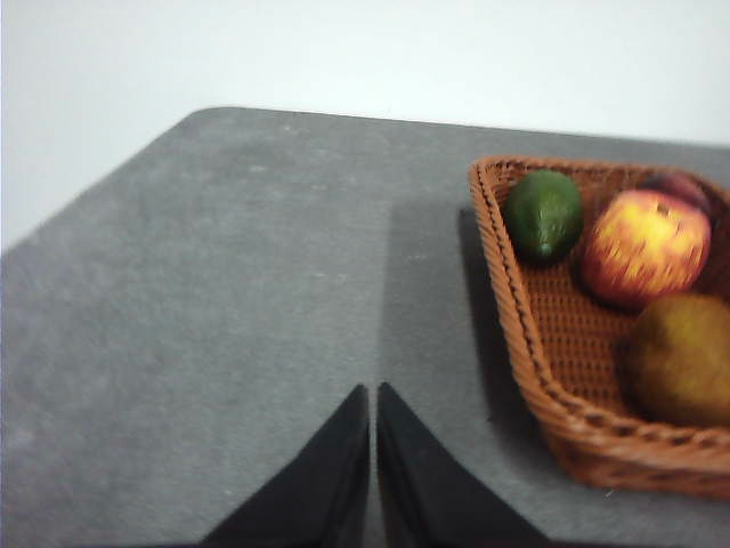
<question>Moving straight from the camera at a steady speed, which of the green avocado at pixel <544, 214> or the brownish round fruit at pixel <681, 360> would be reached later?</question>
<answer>The green avocado.</answer>
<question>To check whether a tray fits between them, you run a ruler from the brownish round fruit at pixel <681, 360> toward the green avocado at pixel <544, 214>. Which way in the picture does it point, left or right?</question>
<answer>Left.</answer>
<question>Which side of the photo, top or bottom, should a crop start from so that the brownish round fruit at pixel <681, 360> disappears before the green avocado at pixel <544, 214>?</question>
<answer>Bottom.</answer>
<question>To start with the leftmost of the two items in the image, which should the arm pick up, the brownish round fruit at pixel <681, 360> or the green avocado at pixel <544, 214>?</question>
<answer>The green avocado.</answer>
